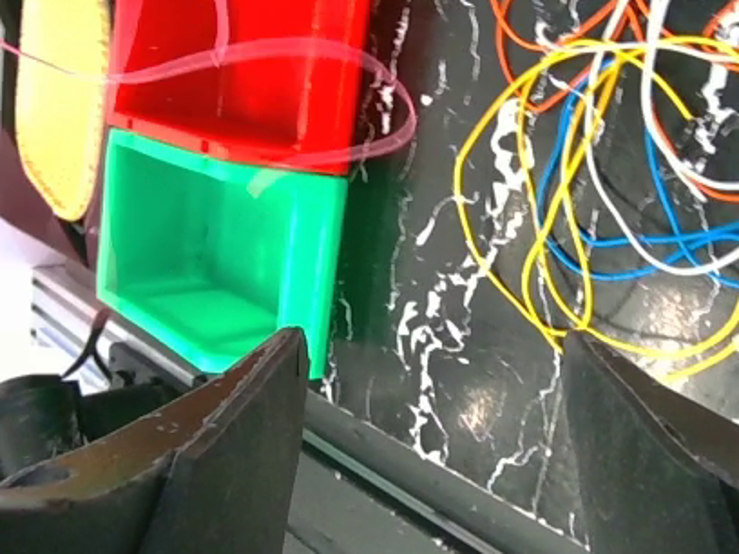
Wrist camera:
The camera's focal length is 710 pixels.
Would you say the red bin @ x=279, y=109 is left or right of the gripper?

Left.

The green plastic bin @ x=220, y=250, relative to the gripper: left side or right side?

Left.

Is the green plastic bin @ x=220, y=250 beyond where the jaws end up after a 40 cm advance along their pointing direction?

No.

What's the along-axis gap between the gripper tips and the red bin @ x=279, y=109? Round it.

Approximately 29 cm.

